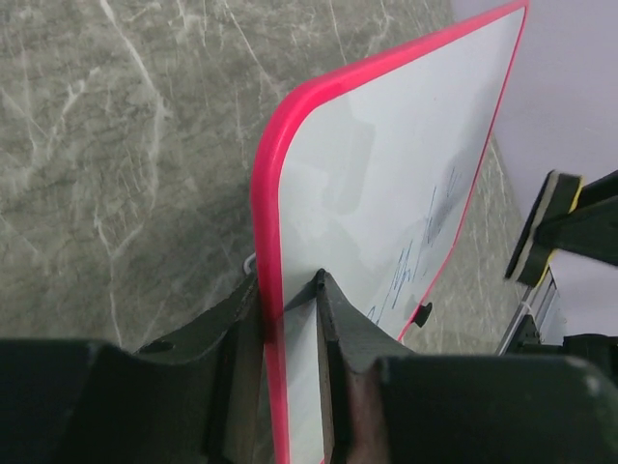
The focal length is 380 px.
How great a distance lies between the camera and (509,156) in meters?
0.76

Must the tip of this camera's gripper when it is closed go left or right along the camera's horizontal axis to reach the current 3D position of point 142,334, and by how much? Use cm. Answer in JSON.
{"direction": "left", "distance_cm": 9.9}

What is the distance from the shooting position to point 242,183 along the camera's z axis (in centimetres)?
30.9

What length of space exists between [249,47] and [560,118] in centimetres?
62.0

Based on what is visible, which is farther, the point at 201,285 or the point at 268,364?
the point at 201,285

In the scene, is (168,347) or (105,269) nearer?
(168,347)

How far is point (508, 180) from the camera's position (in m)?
0.73

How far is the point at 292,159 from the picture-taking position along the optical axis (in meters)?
0.11

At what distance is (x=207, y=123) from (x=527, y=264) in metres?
0.25

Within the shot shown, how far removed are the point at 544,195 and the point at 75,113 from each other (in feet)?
0.95

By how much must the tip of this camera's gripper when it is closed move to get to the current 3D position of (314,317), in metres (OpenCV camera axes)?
(0.009, 0.017, 0.009)

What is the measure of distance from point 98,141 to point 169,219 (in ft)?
0.22

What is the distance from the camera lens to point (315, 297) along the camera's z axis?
0.502 ft

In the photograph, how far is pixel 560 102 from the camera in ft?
2.21

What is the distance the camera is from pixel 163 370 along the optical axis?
0.135 feet

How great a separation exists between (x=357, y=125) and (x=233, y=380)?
9.2cm

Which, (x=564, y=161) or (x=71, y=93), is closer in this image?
(x=71, y=93)

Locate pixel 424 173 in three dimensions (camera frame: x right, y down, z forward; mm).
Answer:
(70, -36, 226)

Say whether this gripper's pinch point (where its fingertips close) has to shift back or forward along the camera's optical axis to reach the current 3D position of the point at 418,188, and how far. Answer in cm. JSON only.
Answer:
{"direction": "forward", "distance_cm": 7.8}

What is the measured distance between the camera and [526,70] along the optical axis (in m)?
0.69

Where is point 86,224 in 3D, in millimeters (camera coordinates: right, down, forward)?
(-134, -6, 227)

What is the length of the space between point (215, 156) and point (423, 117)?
16.9 cm

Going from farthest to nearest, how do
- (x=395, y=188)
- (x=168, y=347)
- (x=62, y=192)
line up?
(x=62, y=192)
(x=395, y=188)
(x=168, y=347)

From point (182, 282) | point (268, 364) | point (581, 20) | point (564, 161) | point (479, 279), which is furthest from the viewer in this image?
point (564, 161)

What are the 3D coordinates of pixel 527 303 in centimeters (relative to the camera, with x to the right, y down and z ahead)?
(40.1, 12.5, 68.3)

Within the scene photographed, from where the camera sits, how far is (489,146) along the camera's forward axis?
2.260 feet

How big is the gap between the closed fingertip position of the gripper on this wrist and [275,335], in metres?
0.02
